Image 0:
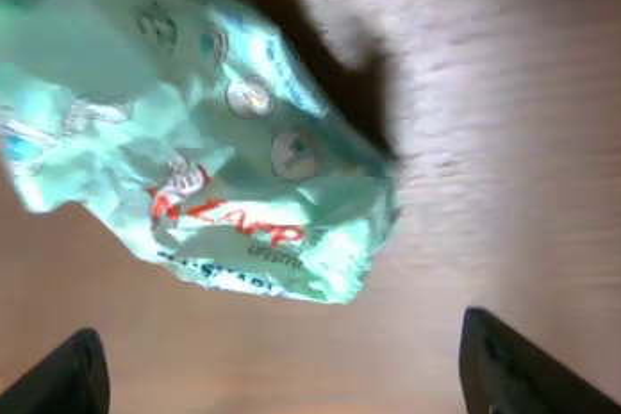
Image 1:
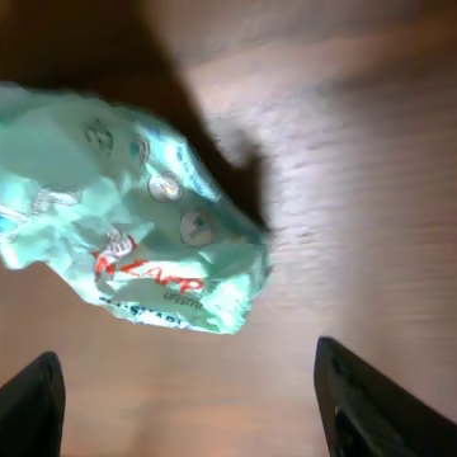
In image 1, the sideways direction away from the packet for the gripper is right.
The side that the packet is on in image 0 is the left.
